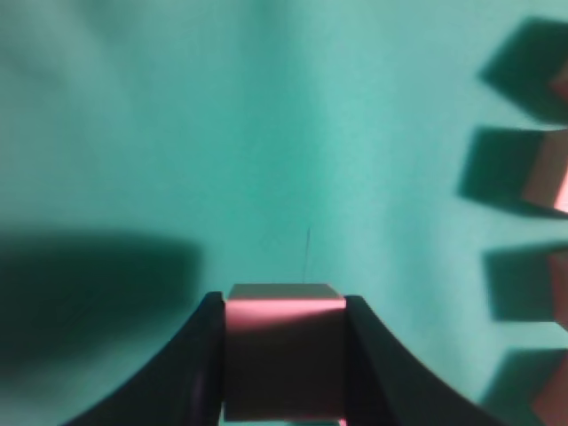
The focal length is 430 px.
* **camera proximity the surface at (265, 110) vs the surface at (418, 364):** The surface at (418, 364).
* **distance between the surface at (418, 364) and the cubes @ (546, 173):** 0.114 metres.
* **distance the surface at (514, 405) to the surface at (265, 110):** 0.161 metres.
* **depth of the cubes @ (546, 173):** 0.163 metres.
